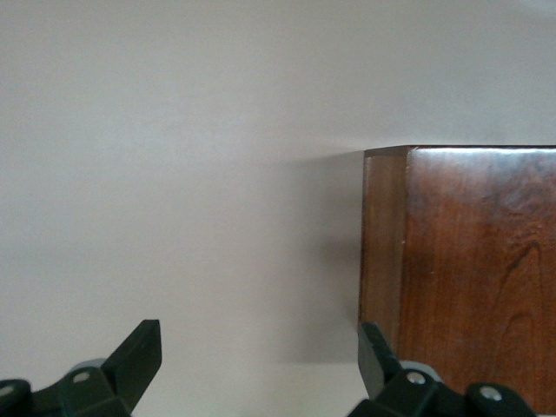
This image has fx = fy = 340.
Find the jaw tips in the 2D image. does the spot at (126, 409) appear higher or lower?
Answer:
Lower.
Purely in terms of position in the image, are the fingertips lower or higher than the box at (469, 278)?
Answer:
Lower.
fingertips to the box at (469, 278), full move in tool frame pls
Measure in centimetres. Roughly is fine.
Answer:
Right: 24 centimetres, down: 4 centimetres, forward: 24 centimetres.
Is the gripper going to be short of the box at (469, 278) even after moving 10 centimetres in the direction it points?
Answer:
Yes.
